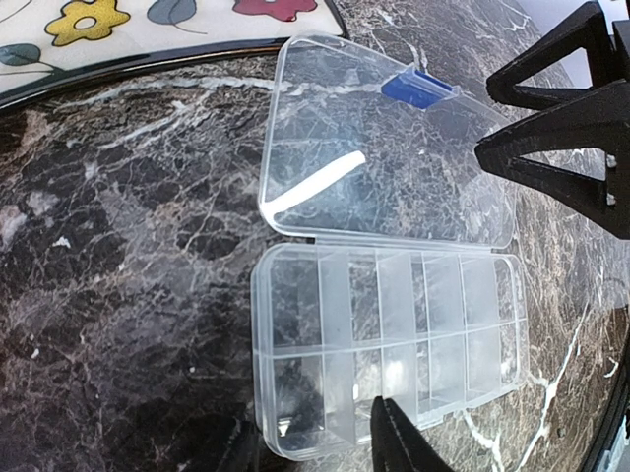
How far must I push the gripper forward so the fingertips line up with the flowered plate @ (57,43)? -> 4.1 cm
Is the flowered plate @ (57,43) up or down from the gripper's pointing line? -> up
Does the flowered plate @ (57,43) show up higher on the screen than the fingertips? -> yes
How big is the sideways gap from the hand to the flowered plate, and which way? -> left: 9.2 cm
